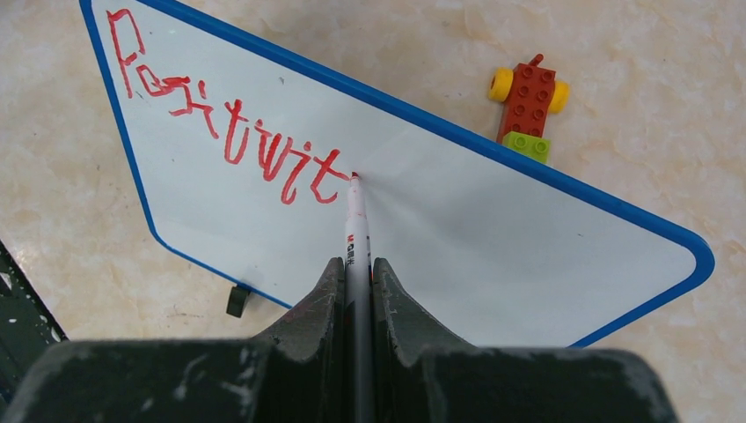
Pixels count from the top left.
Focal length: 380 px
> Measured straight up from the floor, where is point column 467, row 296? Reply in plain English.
Relative to the floor, the height of point column 467, row 296 is 111 millimeters.
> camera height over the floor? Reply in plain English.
The camera is 337 millimeters above the floor.
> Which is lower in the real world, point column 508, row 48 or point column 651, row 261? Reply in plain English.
Of point column 508, row 48 and point column 651, row 261, point column 508, row 48 is lower.
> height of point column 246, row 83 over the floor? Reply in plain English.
Measured up from the floor, point column 246, row 83 is at 165 millimeters.
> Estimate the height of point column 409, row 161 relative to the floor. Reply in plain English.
Relative to the floor, the height of point column 409, row 161 is 167 millimeters.
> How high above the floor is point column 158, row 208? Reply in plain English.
Relative to the floor, the height of point column 158, row 208 is 57 millimeters.
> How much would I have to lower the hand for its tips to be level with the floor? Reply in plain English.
The fingertips are 187 millimeters off the floor.
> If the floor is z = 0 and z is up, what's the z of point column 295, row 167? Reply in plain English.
Point column 295, row 167 is 134 millimeters above the floor.
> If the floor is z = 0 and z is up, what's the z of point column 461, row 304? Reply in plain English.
Point column 461, row 304 is 102 millimeters above the floor.
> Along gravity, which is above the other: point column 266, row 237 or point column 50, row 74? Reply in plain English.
The one that's higher is point column 266, row 237.
